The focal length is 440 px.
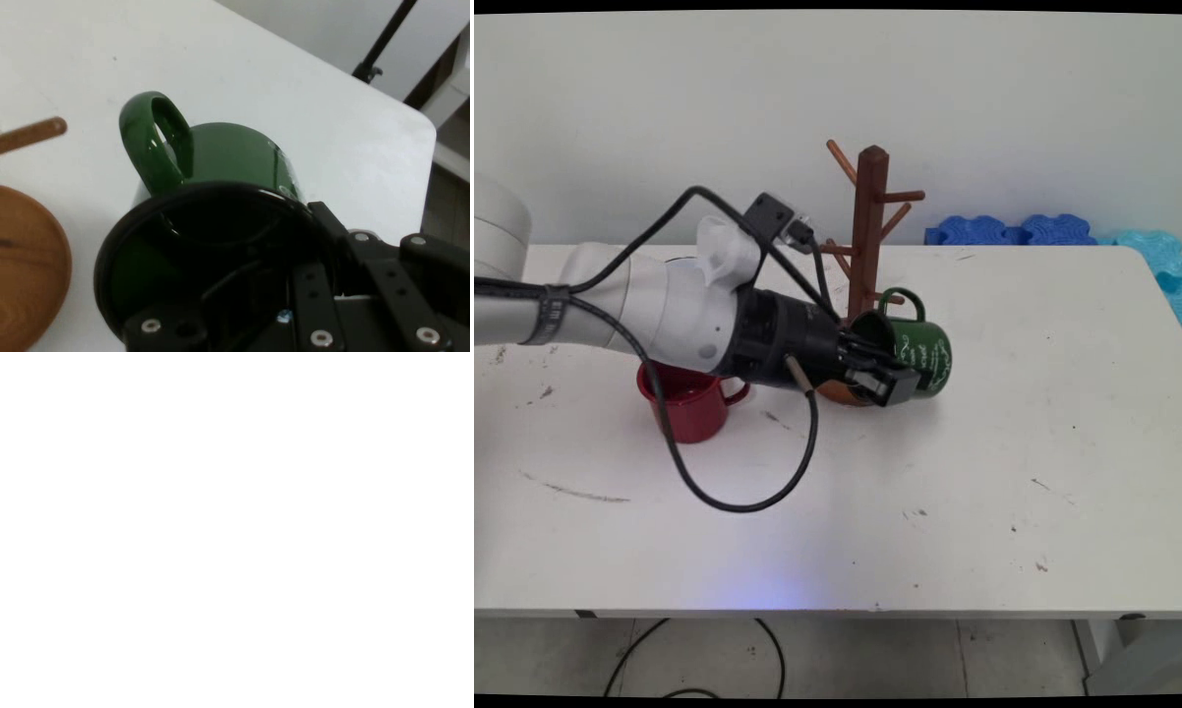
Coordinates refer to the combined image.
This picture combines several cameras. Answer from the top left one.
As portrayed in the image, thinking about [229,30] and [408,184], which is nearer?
[408,184]

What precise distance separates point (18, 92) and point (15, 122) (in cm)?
3.7

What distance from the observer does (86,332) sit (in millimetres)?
311

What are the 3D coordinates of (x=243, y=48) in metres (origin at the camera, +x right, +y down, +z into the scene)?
(0.010, -0.161, 0.565)

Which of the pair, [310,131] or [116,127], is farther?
[310,131]

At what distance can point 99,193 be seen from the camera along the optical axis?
14.91 inches

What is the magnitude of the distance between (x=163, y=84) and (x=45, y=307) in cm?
26.7

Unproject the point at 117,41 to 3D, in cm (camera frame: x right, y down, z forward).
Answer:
(-13.1, -15.0, 49.9)

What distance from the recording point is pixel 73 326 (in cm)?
31.0

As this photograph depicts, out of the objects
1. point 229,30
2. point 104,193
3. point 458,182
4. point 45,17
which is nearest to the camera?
point 104,193

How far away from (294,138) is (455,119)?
32.42 inches

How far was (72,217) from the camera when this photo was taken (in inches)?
14.07

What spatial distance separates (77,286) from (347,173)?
0.299 meters

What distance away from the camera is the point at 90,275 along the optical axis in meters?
0.335

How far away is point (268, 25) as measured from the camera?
40.68 inches

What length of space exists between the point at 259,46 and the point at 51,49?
254 mm

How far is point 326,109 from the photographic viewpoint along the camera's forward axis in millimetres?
546

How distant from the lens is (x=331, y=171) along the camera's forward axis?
484 millimetres

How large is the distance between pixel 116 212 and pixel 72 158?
0.065m

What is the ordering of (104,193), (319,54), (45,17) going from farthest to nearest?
1. (319,54)
2. (45,17)
3. (104,193)

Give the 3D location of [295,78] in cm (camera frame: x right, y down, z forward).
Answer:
(7.6, -12.4, 56.4)

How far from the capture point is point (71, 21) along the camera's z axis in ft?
1.621

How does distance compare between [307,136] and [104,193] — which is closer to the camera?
[104,193]
